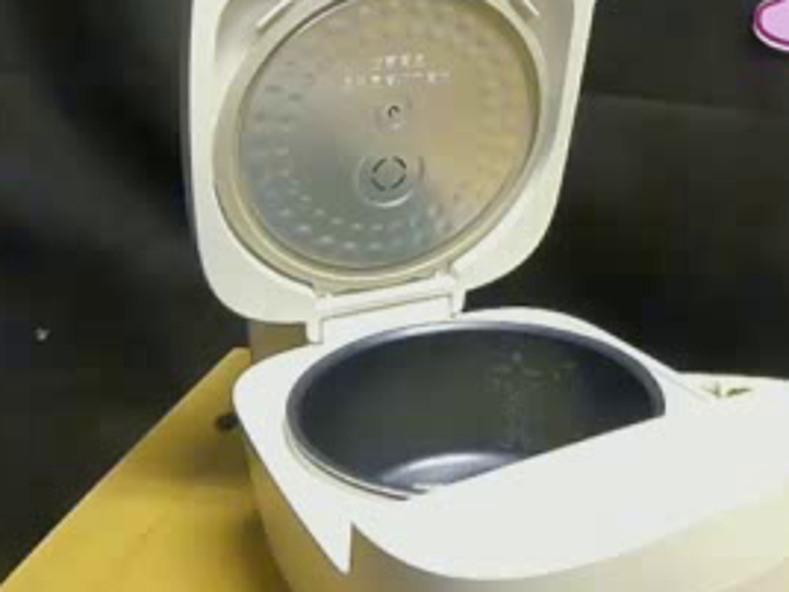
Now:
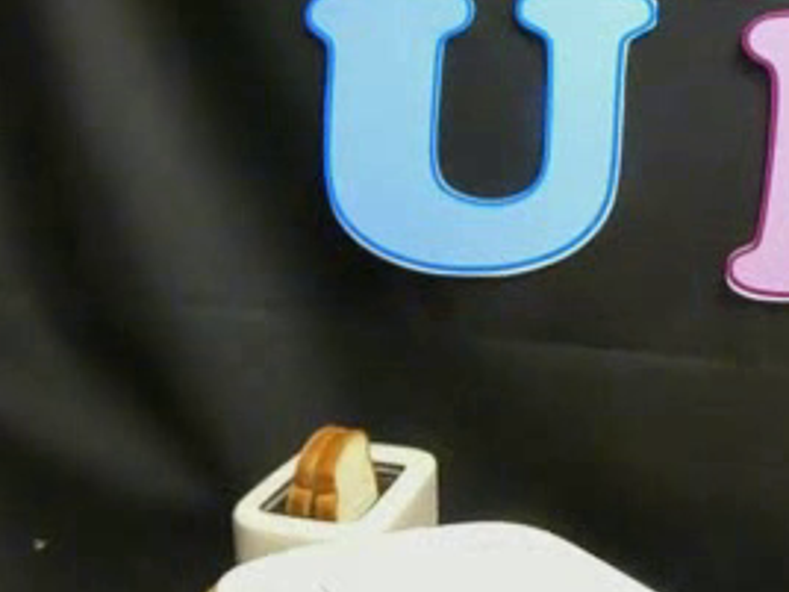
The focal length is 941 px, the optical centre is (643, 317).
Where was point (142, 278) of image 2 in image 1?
[149, 48]
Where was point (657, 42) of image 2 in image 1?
out of view
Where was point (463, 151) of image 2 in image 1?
out of view
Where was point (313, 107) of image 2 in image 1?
out of view
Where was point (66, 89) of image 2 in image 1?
out of view
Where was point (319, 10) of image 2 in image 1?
out of view
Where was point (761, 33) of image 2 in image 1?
out of view
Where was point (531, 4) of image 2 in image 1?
out of view
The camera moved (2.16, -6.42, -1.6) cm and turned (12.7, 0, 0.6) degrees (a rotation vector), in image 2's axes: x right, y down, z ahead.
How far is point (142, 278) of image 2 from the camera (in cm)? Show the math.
Same point in image 1: (149, 48)
Lens distortion: too large to triangulate
Depth by eye ~ 82.8 cm
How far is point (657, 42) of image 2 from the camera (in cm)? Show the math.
Same point in image 1: out of view, so can't triangulate
Depth by eye ~ 84.0 cm
